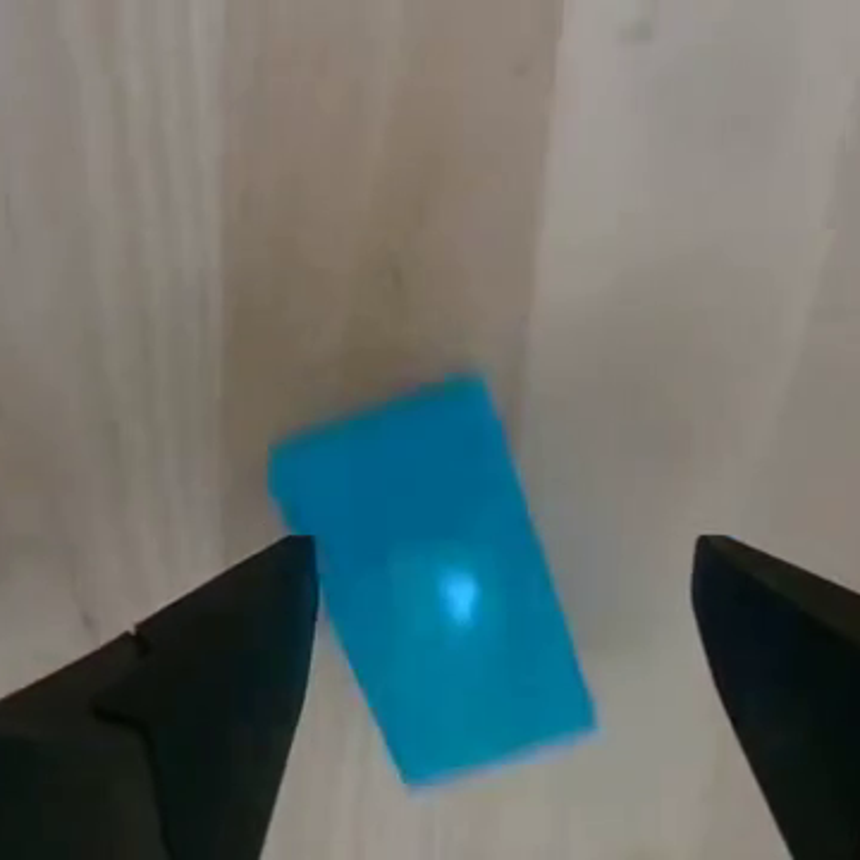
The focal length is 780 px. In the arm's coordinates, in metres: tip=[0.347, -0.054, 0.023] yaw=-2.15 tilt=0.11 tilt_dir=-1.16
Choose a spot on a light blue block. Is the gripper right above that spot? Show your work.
Light blue block: pixel (395, 486)
Going straight down, the gripper lands at: (498, 549)
Error right in the picture ≈ -0.015 m
Error up in the picture ≈ 0.009 m
Picture right, in the arm's axes = (cos(yaw), sin(yaw)) = (cos(-2.15), sin(-2.15)) = (-0.547, -0.837)
Picture up, in the arm's axes = (-sin(yaw), cos(yaw)) = (0.837, -0.547)
Move = error right × picture right + error up × picture up = -0.015 × (-0.547, -0.837) + 0.009 × (0.837, -0.547) = (0.016, 0.008) m
New position = tip + move = (0.347, -0.054) + (0.016, 0.008) = (0.363, -0.046) m
Length of the move = √(0.016² + 0.008²) = 0.018 m
Lined up (within 0.02 m)? 0.018 < 0.02, so yes
